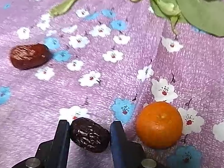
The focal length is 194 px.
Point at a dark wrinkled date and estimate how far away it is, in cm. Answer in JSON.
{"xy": [89, 135], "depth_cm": 11.7}
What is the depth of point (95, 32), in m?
0.228
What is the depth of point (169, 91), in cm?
15.7
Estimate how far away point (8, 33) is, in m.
0.270
